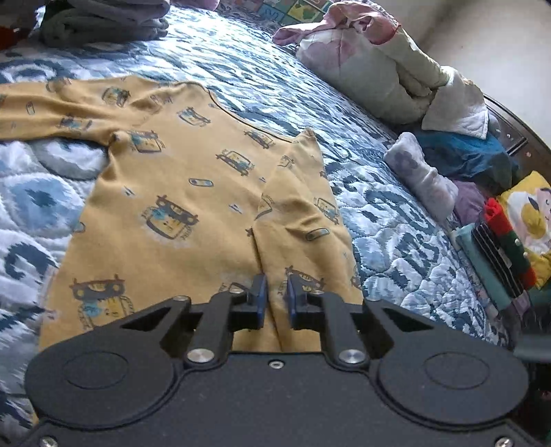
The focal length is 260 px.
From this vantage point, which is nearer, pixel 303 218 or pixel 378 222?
pixel 303 218

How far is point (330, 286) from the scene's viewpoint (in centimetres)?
18.9

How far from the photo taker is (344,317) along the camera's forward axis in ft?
0.26

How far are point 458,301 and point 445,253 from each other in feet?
0.36

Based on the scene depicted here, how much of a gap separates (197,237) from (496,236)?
0.53 metres

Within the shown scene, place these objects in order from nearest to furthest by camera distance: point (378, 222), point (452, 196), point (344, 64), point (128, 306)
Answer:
point (128, 306), point (378, 222), point (452, 196), point (344, 64)

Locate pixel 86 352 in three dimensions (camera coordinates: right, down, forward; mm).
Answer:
(-52, 36, 49)

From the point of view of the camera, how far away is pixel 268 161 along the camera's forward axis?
0.25 metres

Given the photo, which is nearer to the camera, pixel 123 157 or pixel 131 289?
pixel 131 289

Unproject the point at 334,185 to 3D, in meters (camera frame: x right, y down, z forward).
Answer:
(0.072, -0.045, 0.314)

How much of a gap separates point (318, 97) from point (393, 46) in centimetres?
40.9

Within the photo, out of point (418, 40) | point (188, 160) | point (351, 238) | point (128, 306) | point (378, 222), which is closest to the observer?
point (128, 306)

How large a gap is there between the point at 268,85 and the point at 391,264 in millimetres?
380

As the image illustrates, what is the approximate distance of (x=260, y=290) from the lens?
117 millimetres

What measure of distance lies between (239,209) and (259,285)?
80 millimetres

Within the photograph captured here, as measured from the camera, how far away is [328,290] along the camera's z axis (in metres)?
0.18

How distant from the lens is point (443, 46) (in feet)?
4.12

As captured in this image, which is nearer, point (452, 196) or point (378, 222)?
point (378, 222)

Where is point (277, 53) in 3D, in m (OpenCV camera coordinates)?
(0.003, -0.616, 0.792)

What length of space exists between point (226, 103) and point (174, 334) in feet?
0.98

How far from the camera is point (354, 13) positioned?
2.088 ft

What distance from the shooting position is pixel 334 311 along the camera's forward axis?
86 mm

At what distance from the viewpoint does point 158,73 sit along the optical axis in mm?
265
